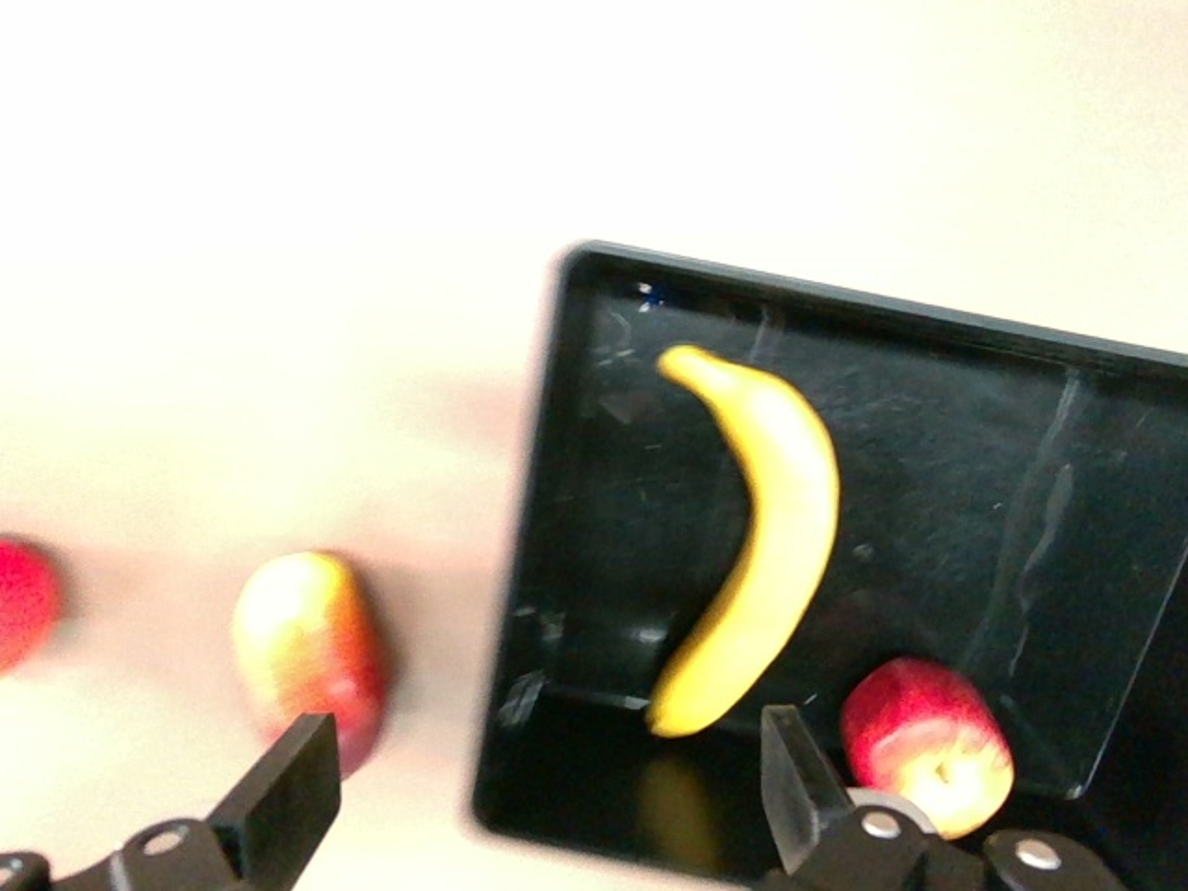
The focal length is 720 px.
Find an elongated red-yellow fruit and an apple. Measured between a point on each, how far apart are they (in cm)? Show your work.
Elongated red-yellow fruit: at (312, 639), depth ~ 35.6 cm
Apple: at (929, 743), depth ~ 33.4 cm
Gap across the image ~ 30.0 cm
Depth gap = 35.6 - 33.4 = 2.2 cm
Total distance = sqrt(gap across the image**2 + depth gap**2) = sqrt(30.0**2 + 2.2**2) = 30.1 cm
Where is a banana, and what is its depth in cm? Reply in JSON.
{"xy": [763, 539], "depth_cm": 32.8}
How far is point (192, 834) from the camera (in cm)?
10.4
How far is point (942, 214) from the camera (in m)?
0.32
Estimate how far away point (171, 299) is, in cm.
35.7
